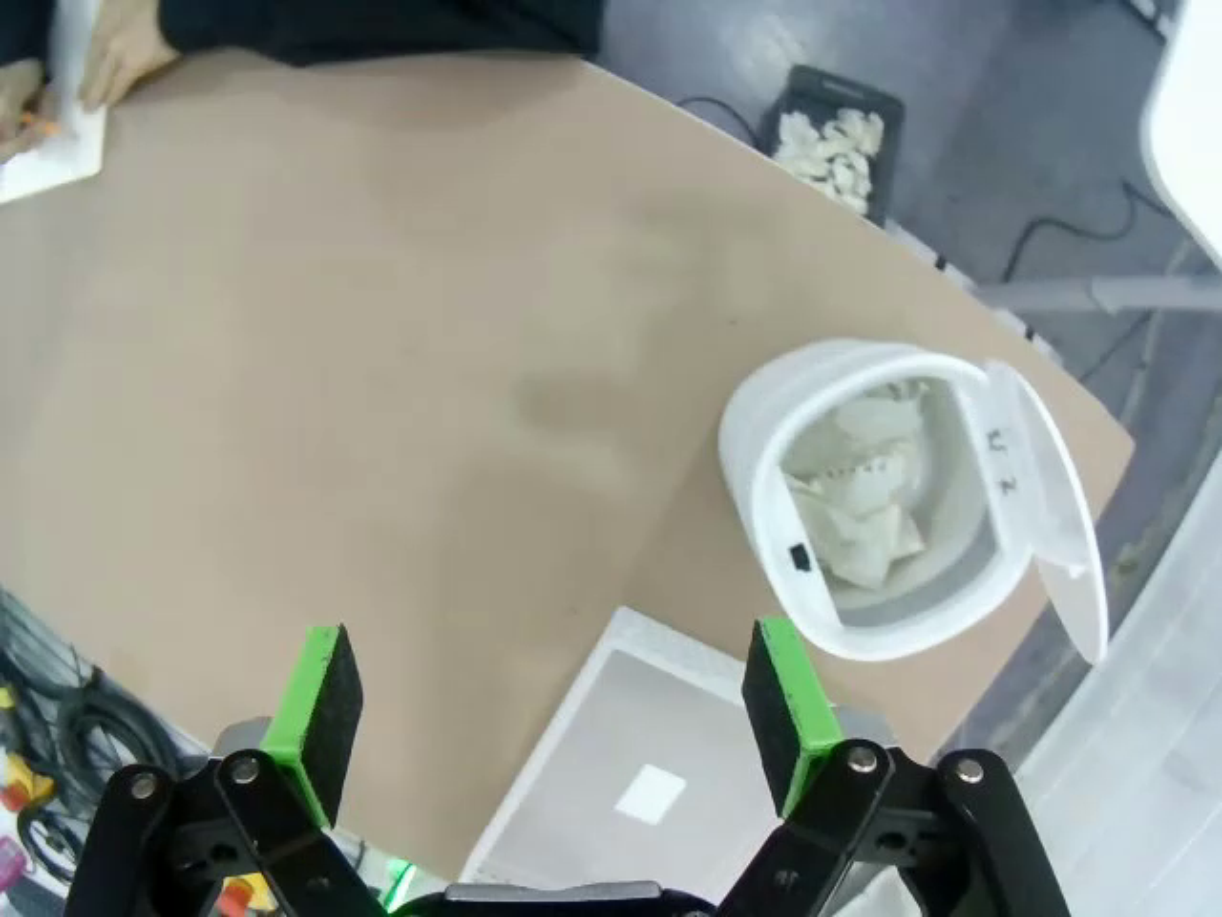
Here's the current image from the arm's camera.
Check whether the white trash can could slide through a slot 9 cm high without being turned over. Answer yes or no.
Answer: No
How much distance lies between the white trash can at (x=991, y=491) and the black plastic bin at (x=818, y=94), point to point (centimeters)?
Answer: About 109.3 cm
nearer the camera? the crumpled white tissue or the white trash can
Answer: The white trash can
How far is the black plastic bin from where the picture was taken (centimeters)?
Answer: About 110.0 cm
